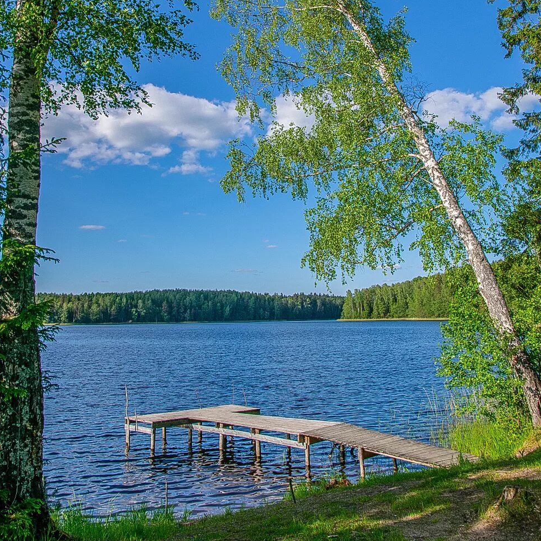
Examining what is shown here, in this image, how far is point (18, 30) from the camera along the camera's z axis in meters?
6.88

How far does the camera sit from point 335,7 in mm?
13707

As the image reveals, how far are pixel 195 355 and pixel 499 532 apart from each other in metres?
53.3

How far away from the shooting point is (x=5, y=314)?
21.3 ft

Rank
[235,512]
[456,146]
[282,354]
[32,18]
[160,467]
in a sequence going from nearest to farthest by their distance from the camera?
1. [32,18]
2. [235,512]
3. [456,146]
4. [160,467]
5. [282,354]

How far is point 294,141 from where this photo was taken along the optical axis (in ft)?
45.6

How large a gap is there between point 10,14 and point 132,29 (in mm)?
1693

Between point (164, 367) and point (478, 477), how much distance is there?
39.1m

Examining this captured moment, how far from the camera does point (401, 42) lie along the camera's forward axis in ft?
45.5

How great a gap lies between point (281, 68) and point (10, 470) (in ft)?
43.0

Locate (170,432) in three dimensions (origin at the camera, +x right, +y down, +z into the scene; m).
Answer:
(-4.62, 7.49, 21.83)

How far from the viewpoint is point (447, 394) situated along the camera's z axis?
25.9 metres

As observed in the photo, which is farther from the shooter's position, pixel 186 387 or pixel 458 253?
pixel 186 387

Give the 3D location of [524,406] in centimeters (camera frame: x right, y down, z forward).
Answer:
(594, 319, 1104)

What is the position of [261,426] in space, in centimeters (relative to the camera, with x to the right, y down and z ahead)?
(-32, 553, 1679)

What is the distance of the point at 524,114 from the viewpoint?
16.9 m

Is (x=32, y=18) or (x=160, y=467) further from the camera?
(x=160, y=467)

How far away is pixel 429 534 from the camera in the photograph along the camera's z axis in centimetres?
623

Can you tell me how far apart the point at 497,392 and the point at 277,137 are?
9.05 metres

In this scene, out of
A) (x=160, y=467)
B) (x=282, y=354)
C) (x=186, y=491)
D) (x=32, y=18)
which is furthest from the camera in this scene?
(x=282, y=354)

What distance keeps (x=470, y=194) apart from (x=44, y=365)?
48.2 meters

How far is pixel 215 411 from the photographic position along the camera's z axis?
2048cm

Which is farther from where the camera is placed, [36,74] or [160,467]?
[160,467]
